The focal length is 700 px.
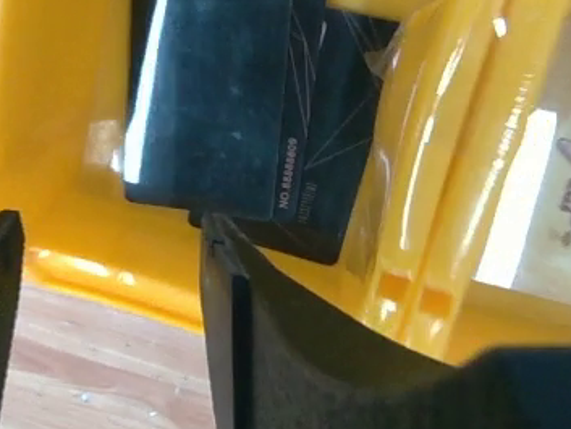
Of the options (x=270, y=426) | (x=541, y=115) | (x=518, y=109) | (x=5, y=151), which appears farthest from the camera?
(x=541, y=115)

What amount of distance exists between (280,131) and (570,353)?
200 millimetres

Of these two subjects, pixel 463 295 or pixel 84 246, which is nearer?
pixel 463 295

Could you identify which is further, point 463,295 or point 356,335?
point 463,295

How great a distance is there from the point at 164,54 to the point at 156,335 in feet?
0.36

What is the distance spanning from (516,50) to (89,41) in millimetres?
131

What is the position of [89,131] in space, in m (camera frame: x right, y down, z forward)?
(-0.070, -0.029, 0.242)

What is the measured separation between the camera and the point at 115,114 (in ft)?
0.79

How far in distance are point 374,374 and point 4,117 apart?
5.39 inches

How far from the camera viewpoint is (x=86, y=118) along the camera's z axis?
0.23 m

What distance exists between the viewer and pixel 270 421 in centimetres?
8.1

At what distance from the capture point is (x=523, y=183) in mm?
235

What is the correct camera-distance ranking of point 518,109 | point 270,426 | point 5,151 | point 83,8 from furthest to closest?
1. point 83,8
2. point 5,151
3. point 518,109
4. point 270,426

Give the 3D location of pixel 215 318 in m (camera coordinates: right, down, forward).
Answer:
(-0.014, 0.020, 0.136)

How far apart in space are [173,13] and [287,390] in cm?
17.6

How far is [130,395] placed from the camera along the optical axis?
0.28 m

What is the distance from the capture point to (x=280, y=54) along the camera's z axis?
0.23 meters

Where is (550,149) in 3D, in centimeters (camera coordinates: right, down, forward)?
(7.8, -2.1, 23.1)

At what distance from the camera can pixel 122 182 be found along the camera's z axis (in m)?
0.25

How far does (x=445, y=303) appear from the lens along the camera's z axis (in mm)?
169

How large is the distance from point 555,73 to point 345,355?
170 mm

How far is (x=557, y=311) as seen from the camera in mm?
245

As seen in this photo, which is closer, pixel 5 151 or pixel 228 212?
pixel 5 151
